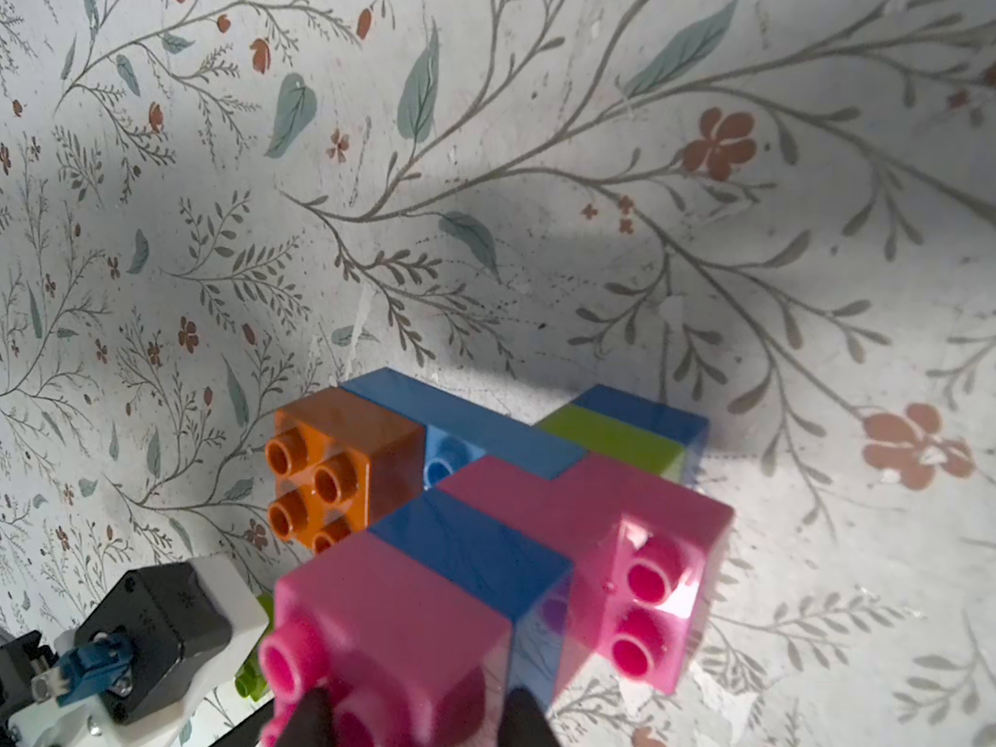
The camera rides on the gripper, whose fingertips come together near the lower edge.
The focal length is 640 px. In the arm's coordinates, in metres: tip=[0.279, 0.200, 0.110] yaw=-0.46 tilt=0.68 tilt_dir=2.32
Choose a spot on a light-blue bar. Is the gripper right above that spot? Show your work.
Light-blue bar: at (464, 415)
Where the gripper would land: (431, 722)
Error right in the image ≈ -0.034 m (measured parallel to the ground, though from here the point appears right of the landing spot)
Error up in the image ≈ 0.023 m
Image right, in the arm's axes = (cos(yaw), sin(yaw)) = (cos(-0.46), sin(-0.46)) = (0.896, -0.444)
Image up, in the arm's axes = (-sin(yaw), cos(yaw)) = (0.444, 0.896)
Move = error right · image right + error up · image up = -0.034 · (0.896, -0.444) + 0.023 · (0.444, 0.896) = (-0.020, 0.036) m
Target = tip + move = (0.279, 0.200) + (-0.020, 0.036) = (0.259, 0.236) m
Length of the move = √((-0.020)² + 0.036²) = 0.041 m
Lined up (within 0.02 m)? 0.041 ≥ 0.02, so no
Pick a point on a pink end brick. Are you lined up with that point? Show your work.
Pink end brick: at (380, 620)
Where the gripper would land: (431, 722)
Error right in the image ≈ -0.007 m
Error up in the image ≈ 0.016 m
Image right, in the arm's axes = (cos(yaw), sin(yaw)) = (cos(-0.46), sin(-0.46)) = (0.896, -0.444)
Image up, in the arm's axes = (-sin(yaw), cos(yaw)) = (0.444, 0.896)
Move = error right · image right + error up · image up = -0.007 · (0.896, -0.444) + 0.016 · (0.444, 0.896) = (0.001, 0.017) m
Target = tip + move = (0.279, 0.200) + (0.001, 0.017) = (0.280, 0.217) m
Length of the move = √(0.001² + 0.017²) = 0.017 m
Lined up (within 0.02 m)? 0.017 < 0.02, so yes
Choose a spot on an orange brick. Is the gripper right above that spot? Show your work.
Orange brick: at (345, 456)
Where the gripper would land: (431, 722)
Error right in the image ≈ -0.047 m
Error up in the image ≈ 0.019 m
Image right, in the arm's axes = (cos(yaw), sin(yaw)) = (cos(-0.46), sin(-0.46)) = (0.896, -0.444)
Image up, in the arm's axes = (-sin(yaw), cos(yaw)) = (0.444, 0.896)
Move = error right · image right + error up · image up = -0.047 · (0.896, -0.444) + 0.019 · (0.444, 0.896) = (-0.034, 0.038) m
Target = tip + move = (0.279, 0.200) + (-0.034, 0.038) = (0.245, 0.238) m
Length of the move = √((-0.034)² + 0.038²) = 0.051 m
Lined up (within 0.02 m)? 0.051 ≥ 0.02, so no
